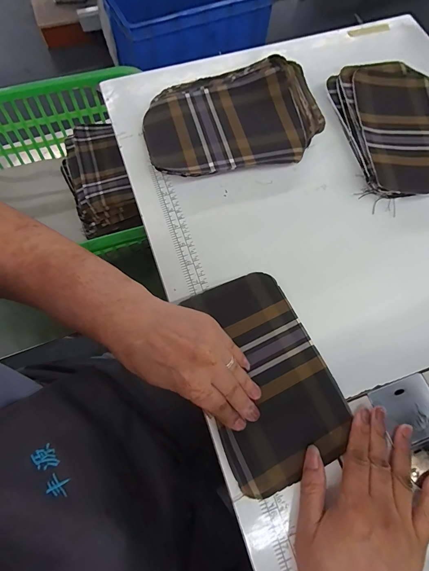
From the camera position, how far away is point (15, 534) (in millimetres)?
198

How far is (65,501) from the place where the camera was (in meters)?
0.225

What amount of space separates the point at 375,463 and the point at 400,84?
0.481 m

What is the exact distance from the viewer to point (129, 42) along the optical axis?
1.161 m

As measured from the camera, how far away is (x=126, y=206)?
22.71 inches

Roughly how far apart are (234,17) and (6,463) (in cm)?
152.4

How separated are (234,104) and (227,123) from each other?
0.123 feet

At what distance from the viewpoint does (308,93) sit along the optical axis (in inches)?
18.09

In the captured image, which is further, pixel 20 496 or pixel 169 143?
pixel 169 143

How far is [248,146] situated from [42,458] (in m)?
0.388

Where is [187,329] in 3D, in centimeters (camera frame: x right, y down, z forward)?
(-2.3, 3.7, 26.7)

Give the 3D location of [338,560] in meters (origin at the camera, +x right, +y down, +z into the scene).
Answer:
(0.093, 0.207, 0.240)

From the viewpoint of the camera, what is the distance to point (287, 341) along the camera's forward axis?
33.8cm

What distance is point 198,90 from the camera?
43.2 cm

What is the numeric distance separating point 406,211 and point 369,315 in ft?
0.495

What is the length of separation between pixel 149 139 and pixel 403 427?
434mm

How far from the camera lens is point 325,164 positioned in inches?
16.70

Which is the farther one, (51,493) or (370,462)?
(370,462)

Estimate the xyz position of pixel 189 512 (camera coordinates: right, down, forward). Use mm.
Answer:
(-34, 311, 434)

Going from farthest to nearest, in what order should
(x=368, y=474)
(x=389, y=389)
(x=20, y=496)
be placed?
1. (x=389, y=389)
2. (x=368, y=474)
3. (x=20, y=496)

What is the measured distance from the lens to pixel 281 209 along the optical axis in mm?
400

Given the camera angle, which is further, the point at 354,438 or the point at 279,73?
the point at 279,73

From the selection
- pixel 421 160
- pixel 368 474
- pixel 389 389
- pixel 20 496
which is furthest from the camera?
pixel 421 160
